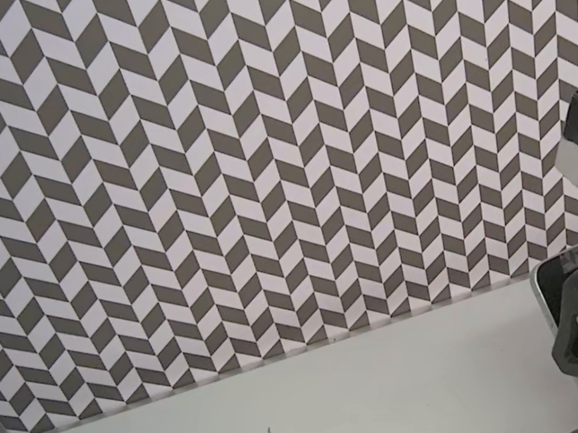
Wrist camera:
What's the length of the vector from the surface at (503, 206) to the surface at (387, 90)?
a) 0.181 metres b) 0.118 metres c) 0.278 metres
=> a) 0.181 metres
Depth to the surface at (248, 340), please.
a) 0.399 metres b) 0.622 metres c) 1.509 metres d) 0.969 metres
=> b) 0.622 metres
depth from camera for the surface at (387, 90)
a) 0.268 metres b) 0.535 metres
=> b) 0.535 metres
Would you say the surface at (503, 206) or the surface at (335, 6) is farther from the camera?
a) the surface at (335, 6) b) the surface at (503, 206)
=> b) the surface at (503, 206)
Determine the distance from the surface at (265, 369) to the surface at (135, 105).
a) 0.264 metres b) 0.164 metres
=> a) 0.264 metres
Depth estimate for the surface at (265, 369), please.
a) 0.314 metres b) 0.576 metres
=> b) 0.576 metres
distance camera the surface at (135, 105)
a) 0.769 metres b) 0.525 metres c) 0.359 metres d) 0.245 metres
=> b) 0.525 metres
